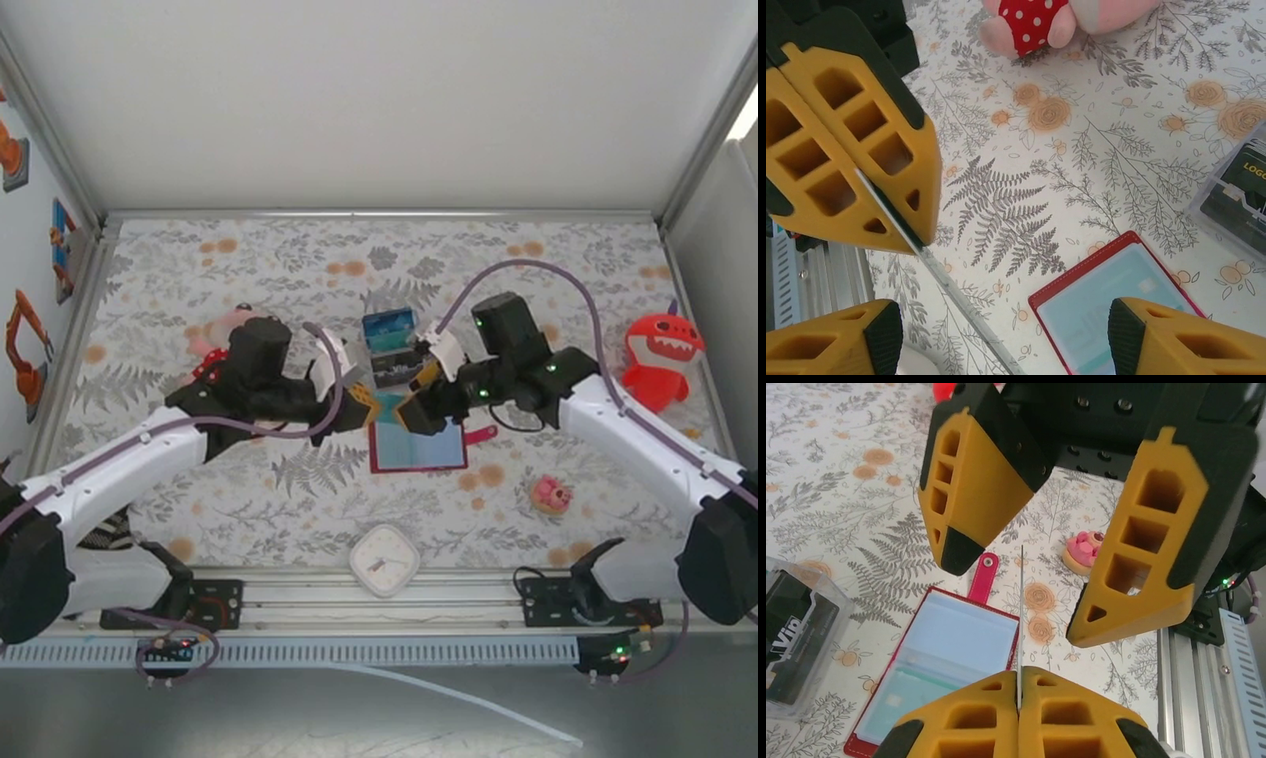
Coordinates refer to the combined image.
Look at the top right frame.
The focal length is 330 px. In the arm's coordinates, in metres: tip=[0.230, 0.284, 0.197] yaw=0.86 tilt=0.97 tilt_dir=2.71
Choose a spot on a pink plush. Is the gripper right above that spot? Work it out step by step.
Pink plush: pixel (1069, 20)
Where the gripper would land: (1093, 337)
Error right in the image ≈ 0.018 m, after correcting for the viewing angle (in raw pixels, the point is left of the landing spot)
Error up in the image ≈ 0.285 m
Image right, in the arm's axes = (cos(yaw), sin(yaw)) = (cos(0.86), sin(0.86)) = (0.652, 0.758)
Image up, in the arm's axes = (-sin(yaw), cos(yaw)) = (-0.758, 0.652)
Move = error right · image right + error up · image up = 0.018 · (0.652, 0.758) + 0.285 · (-0.758, 0.652) = (-0.204, 0.199) m
Goal = tip + move = (0.230, 0.284) + (-0.204, 0.199) = (0.026, 0.483) m
Distance to move = √((-0.204)² + 0.199²) = 0.285 m
Lined up (within 0.02 m)? 0.285 ≥ 0.02, so no
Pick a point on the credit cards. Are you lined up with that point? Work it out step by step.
Credit cards: pixel (1114, 316)
Where the gripper would land: (1093, 337)
Error right in the image ≈ 0.029 m
Error up in the image ≈ -0.001 m
Image right, in the arm's axes = (cos(yaw), sin(yaw)) = (cos(0.86), sin(0.86)) = (0.652, 0.758)
Image up, in the arm's axes = (-sin(yaw), cos(yaw)) = (-0.758, 0.652)
Move = error right · image right + error up · image up = 0.029 · (0.652, 0.758) + (-0.001) · (-0.758, 0.652) = (0.020, 0.021) m
Goal = tip + move = (0.230, 0.284) + (0.020, 0.021) = (0.250, 0.305) m
Distance to move = √(0.020² + 0.021²) = 0.029 m
Lined up (within 0.02 m)? 0.029 ≥ 0.02, so no
